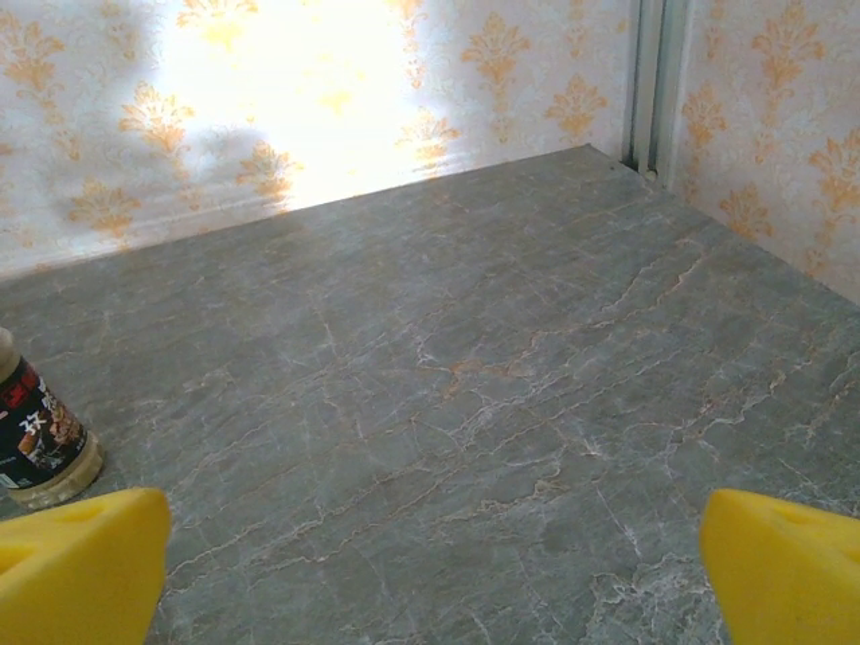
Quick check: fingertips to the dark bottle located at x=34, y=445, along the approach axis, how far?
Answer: roughly 0.107 meters
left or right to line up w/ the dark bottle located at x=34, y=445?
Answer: left
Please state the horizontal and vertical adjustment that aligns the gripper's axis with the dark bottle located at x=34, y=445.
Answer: left by 0.171 meters and down by 0.073 meters
